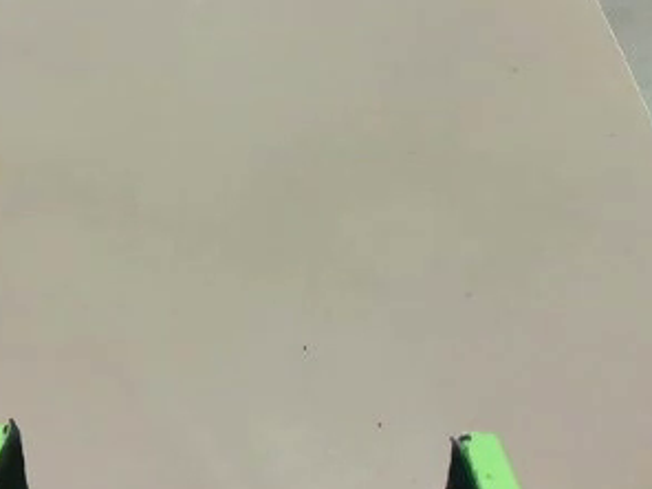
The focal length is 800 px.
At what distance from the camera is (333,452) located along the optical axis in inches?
19.55

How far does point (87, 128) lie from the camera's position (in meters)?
0.613

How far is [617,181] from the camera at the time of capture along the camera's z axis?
61.7 cm

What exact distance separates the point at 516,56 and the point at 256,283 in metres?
0.319

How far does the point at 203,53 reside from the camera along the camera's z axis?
0.660m

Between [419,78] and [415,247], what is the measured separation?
0.166 m

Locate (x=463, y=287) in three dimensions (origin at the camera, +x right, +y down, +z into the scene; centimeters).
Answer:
(10.0, 3.1, 56.2)

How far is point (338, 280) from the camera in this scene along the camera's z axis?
559mm

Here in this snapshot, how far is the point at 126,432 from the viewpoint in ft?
1.618

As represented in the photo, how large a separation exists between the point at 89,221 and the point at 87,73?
152 mm

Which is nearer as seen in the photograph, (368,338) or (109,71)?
(368,338)

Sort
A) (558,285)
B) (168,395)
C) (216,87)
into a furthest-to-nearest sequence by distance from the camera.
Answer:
(216,87)
(558,285)
(168,395)

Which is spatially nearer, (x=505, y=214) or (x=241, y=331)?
(x=241, y=331)

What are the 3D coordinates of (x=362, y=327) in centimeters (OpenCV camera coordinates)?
(2.6, 5.7, 54.3)

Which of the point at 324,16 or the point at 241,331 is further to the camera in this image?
the point at 324,16

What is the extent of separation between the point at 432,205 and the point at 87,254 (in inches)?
10.29

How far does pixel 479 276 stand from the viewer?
0.568m

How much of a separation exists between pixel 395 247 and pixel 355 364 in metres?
0.096

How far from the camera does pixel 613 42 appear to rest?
0.697 metres

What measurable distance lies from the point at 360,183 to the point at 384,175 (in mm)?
21

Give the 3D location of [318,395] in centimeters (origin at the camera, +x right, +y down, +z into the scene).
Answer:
(-0.3, 10.0, 51.5)

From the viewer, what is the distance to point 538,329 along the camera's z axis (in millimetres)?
549

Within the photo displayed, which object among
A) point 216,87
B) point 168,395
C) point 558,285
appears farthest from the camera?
point 216,87
